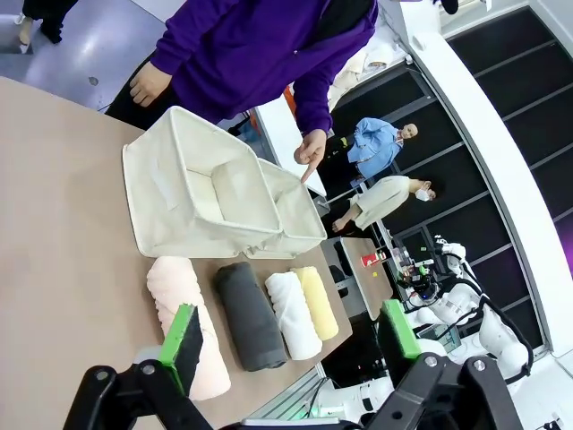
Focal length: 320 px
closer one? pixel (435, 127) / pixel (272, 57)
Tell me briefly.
Should be pixel (272, 57).

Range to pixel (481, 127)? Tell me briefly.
About 144.0 in.

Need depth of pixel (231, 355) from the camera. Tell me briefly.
Around 22.0 in.

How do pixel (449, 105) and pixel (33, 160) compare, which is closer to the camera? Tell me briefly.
Pixel (33, 160) is closer to the camera.

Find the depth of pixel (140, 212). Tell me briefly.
Looks like 19.6 in.

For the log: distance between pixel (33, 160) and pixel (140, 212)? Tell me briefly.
Looks like 7.8 in.

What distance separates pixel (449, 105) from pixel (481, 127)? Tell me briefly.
It comes to 21.6 in.

